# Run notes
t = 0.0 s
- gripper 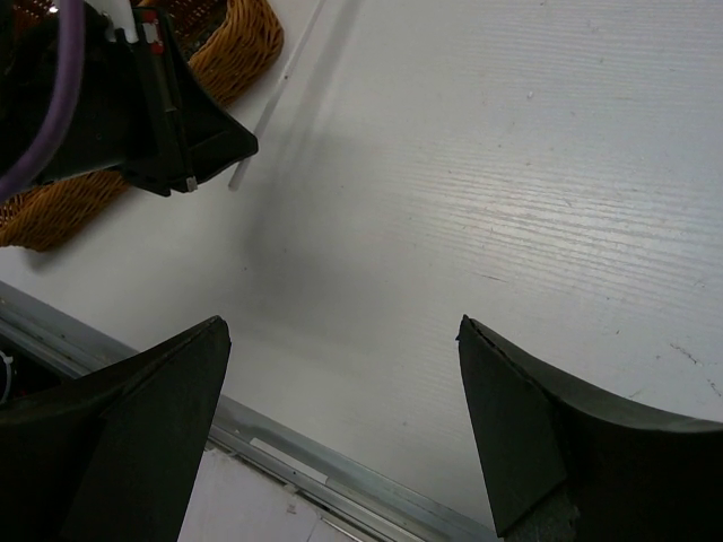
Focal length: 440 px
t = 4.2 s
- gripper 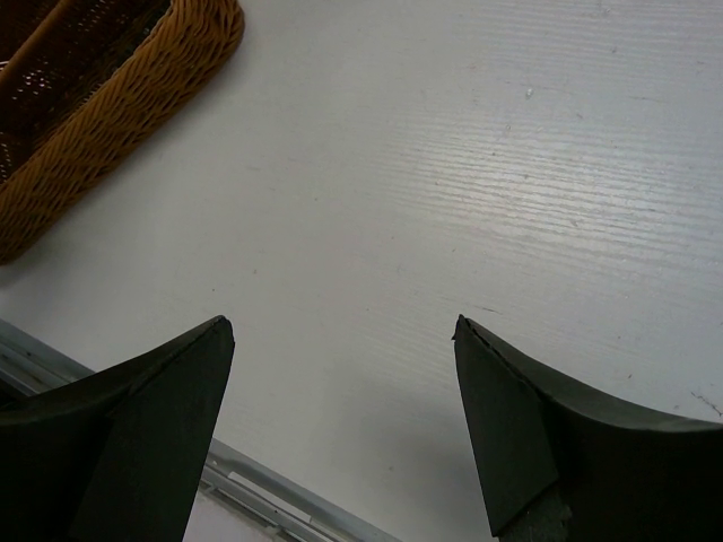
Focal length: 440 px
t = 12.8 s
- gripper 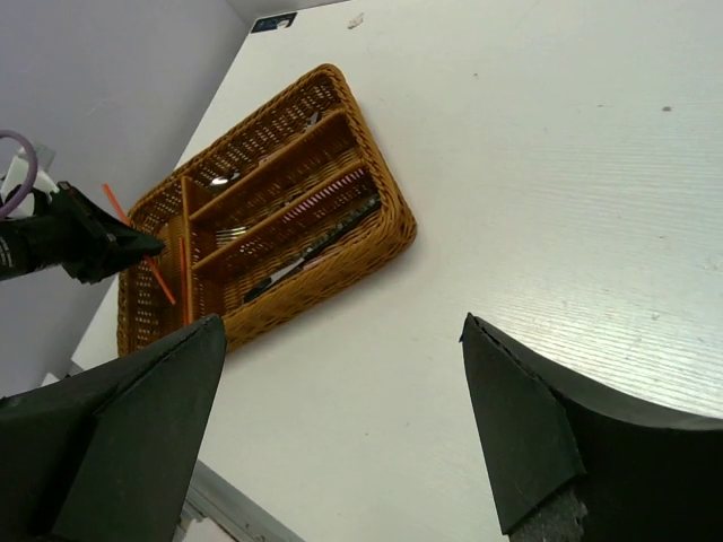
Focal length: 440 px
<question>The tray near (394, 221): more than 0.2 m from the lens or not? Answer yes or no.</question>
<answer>yes</answer>
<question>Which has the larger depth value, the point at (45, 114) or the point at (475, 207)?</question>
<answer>the point at (45, 114)</answer>
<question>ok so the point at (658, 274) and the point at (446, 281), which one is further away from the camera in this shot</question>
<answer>the point at (446, 281)</answer>
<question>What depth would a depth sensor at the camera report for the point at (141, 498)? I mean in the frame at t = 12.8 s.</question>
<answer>0.094 m</answer>
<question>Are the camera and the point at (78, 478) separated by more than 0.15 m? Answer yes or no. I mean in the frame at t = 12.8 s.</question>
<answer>no</answer>
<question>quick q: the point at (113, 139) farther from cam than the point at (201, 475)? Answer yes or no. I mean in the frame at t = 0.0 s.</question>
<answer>no</answer>
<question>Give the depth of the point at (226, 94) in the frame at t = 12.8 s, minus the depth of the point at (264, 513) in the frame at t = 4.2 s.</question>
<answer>0.470 m</answer>
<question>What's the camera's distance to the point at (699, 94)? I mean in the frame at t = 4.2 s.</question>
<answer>0.223 m</answer>
